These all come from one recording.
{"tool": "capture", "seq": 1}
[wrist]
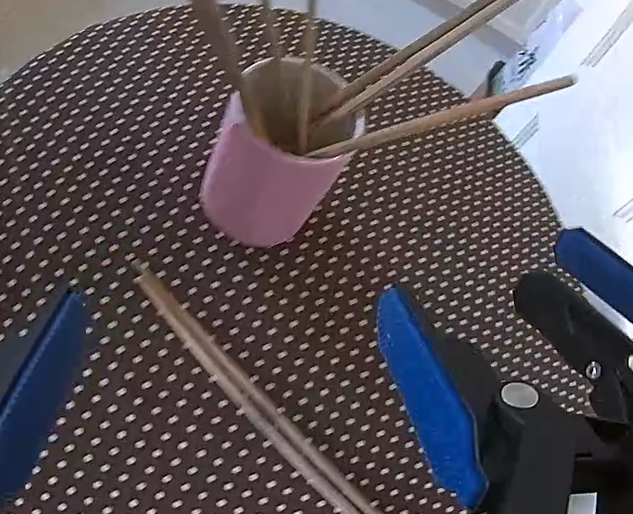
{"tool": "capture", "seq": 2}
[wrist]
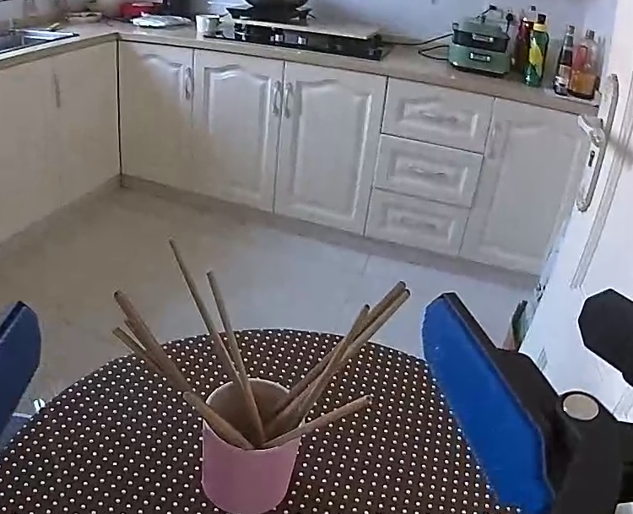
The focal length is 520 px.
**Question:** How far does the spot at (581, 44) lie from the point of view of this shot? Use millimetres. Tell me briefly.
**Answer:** Depth: 1608 millimeters.

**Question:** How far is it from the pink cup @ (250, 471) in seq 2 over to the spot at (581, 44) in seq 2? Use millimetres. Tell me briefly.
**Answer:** ~1836 millimeters

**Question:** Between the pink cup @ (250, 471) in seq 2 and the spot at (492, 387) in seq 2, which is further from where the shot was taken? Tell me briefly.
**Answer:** The pink cup @ (250, 471) in seq 2 is the more distant one.

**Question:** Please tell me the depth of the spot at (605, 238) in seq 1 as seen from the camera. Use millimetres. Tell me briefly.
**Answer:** It's about 614 millimeters away.

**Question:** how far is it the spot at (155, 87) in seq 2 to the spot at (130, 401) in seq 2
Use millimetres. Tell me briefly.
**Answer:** About 1881 millimeters.

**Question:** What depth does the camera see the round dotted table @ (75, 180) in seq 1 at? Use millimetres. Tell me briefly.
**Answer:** 329 millimeters, roughly.

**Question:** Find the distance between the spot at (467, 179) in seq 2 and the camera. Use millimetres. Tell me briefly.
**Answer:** 1868 millimeters or so.

